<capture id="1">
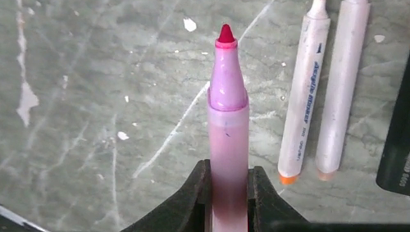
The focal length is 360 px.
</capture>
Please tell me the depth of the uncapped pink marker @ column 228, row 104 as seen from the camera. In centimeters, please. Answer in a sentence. The distance from the camera to the uncapped pink marker @ column 228, row 104 is 11.6 centimeters.
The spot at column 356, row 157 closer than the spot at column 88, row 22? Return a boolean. True
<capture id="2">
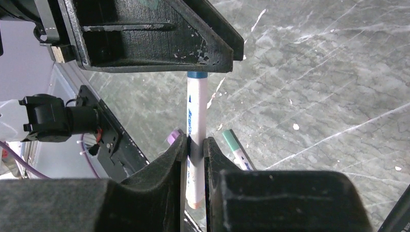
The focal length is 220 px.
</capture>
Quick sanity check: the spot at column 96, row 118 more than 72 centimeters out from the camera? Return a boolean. False
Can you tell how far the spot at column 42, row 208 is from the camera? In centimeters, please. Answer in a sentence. In camera coordinates, the spot at column 42, row 208 has a depth of 3.1 centimeters.
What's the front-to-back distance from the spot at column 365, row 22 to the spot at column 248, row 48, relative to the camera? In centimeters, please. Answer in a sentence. The camera's distance to the spot at column 248, row 48 is greater than its distance to the spot at column 365, row 22 by 7.5 centimeters.
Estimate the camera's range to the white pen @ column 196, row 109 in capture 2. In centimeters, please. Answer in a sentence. Relative to the camera, the white pen @ column 196, row 109 in capture 2 sits at a depth of 13.2 centimeters.
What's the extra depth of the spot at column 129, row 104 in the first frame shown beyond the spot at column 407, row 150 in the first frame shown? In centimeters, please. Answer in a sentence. Along the viewing axis, the spot at column 129, row 104 in the first frame shown lies beyond the spot at column 407, row 150 in the first frame shown by 7.9 centimeters.
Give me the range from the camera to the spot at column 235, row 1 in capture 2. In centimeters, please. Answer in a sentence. The estimated depth of the spot at column 235, row 1 in capture 2 from the camera is 29.5 centimeters.
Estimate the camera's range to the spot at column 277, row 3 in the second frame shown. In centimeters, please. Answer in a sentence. The spot at column 277, row 3 in the second frame shown has a depth from the camera of 26.1 centimeters.
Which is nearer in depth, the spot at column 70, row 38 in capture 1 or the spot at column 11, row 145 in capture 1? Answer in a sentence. Of the spot at column 70, row 38 in capture 1 and the spot at column 11, row 145 in capture 1, the shallower in depth is the spot at column 70, row 38 in capture 1.
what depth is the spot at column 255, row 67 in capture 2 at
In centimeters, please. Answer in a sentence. The depth of the spot at column 255, row 67 in capture 2 is 28.4 centimeters.
